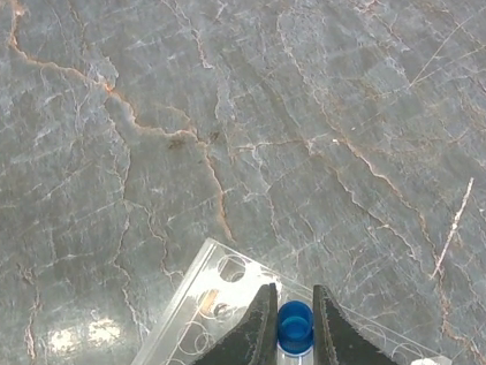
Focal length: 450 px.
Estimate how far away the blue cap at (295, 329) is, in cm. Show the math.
Physical span ≈ 1.6 cm
Opposite edges: (295, 301), (295, 354)
Span in pixels = 354 - 301 = 53 px
Depth = focal length * physical span / span in pixels = 450 * 1.6 / 53 = 13.6 cm
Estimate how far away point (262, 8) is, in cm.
31.5
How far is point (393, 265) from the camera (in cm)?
25.7
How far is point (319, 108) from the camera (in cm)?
29.0
